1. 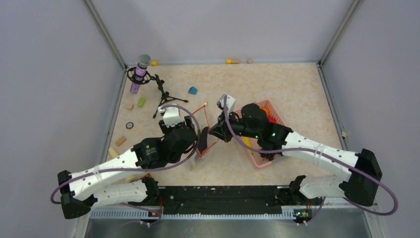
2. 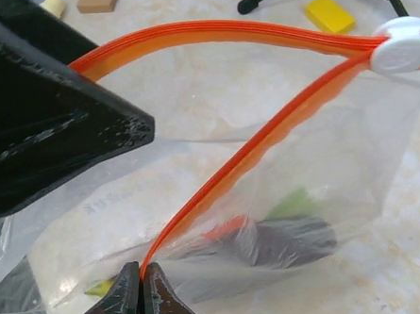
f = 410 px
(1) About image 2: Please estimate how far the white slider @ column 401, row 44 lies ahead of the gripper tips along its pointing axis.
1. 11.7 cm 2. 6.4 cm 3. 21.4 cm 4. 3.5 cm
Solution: 4
